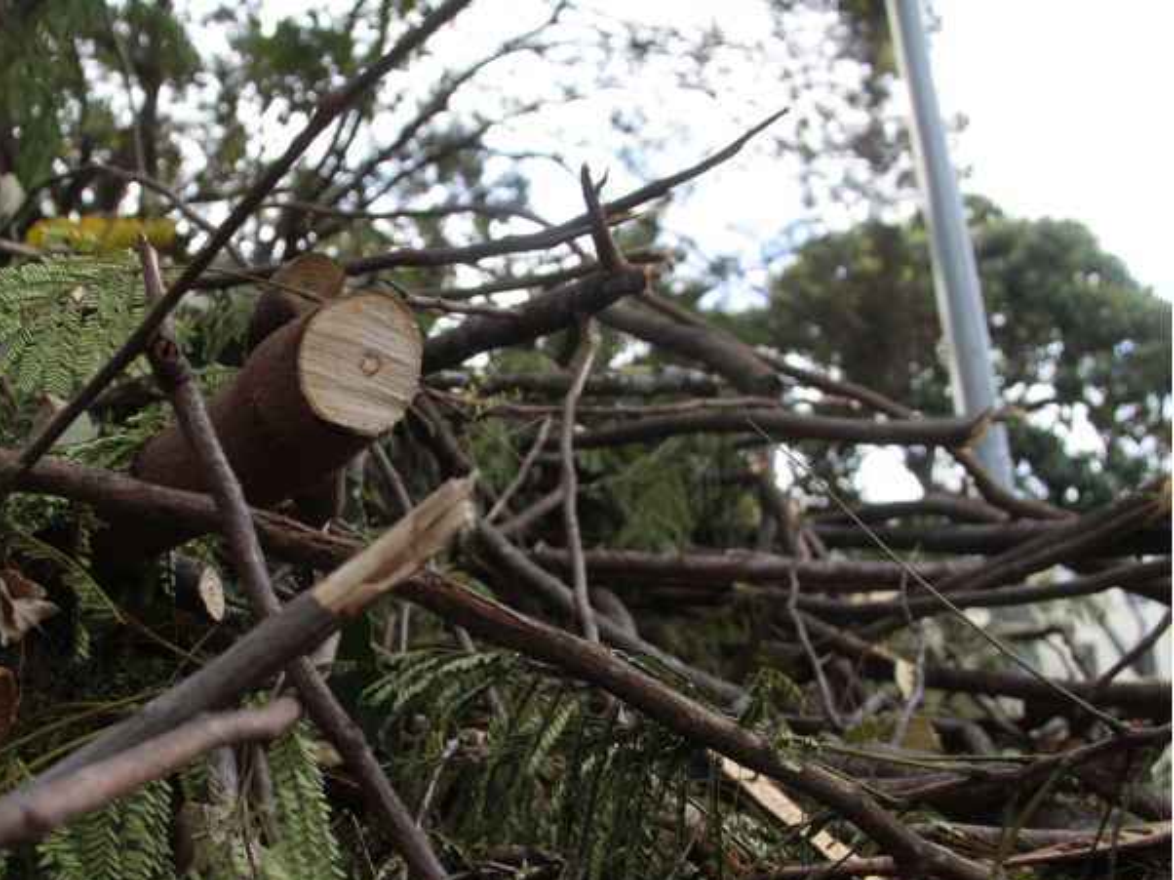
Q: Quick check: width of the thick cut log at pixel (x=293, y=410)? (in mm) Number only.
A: 76
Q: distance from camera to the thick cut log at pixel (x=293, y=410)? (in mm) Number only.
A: 951
